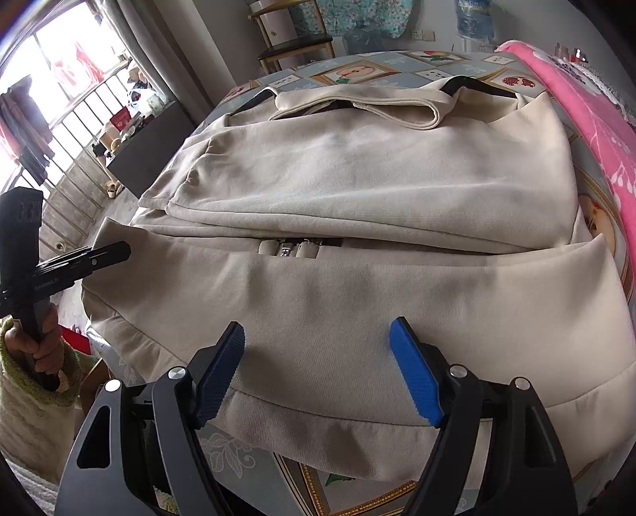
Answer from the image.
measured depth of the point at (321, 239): 6.3 inches
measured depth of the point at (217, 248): 7.1 inches
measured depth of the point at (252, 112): 12.0 inches
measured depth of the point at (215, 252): 6.9 inches
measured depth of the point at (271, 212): 6.5 inches
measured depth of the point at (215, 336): 5.3 inches
